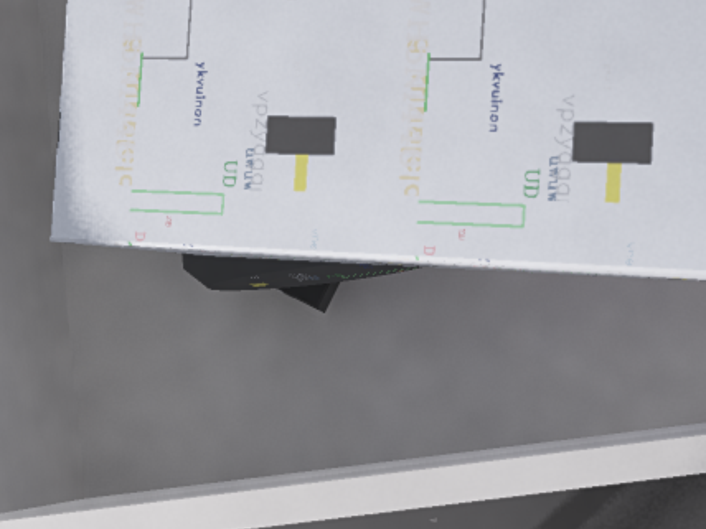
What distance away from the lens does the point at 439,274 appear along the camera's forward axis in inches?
23.25

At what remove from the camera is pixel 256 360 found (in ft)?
1.942

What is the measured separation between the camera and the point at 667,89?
34.3cm

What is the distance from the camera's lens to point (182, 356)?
0.593 meters

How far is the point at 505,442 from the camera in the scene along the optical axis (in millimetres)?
584

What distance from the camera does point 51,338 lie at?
1.870 feet

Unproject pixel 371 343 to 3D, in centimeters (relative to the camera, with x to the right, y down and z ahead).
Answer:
(0.6, 2.5, 59.0)

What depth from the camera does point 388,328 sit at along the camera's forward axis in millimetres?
590

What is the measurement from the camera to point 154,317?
595mm

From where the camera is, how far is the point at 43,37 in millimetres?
606
